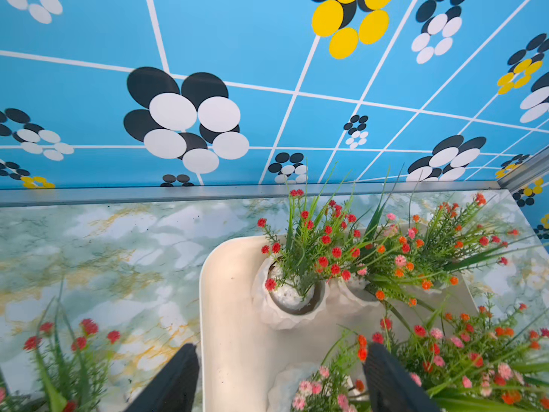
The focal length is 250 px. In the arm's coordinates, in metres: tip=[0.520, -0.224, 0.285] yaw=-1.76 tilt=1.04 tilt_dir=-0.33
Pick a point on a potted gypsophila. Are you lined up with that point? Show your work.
Potted gypsophila: pixel (309, 257)
Going straight down, the gripper lands at: (227, 373)
Error right in the image ≈ 0.065 m
Error up in the image ≈ 0.094 m
Image right, in the arm's axes = (cos(yaw), sin(yaw)) = (cos(-1.76), sin(-1.76)) = (-0.188, -0.982)
Image up, in the arm's axes = (-sin(yaw), cos(yaw)) = (0.982, -0.188)
Move = error right × image right + error up × image up = 0.065 × (-0.188, -0.982) + 0.094 × (0.982, -0.188) = (0.080, -0.082) m
Target = tip + move = (0.520, -0.224) + (0.080, -0.082) = (0.600, -0.306) m
Length of the move = √(0.080² + (-0.082)²) = 0.115 m
Lined up (within 0.02 m)? 0.115 ≥ 0.02, so no
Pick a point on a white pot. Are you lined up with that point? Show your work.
White pot: pixel (271, 315)
Going straight down, the gripper lands at: (227, 373)
Error right in the image ≈ 0.044 m
Error up in the image ≈ 0.056 m
Image right, in the arm's axes = (cos(yaw), sin(yaw)) = (cos(-1.76), sin(-1.76)) = (-0.188, -0.982)
Image up, in the arm's axes = (-sin(yaw), cos(yaw)) = (0.982, -0.188)
Move = error right × image right + error up × image up = 0.044 × (-0.188, -0.982) + 0.056 × (0.982, -0.188) = (0.047, -0.054) m
Target = tip + move = (0.520, -0.224) + (0.047, -0.054) = (0.567, -0.278) m
Length of the move = √(0.047² + (-0.054)²) = 0.072 m
Lined up (within 0.02 m)? 0.072 ≥ 0.02, so no
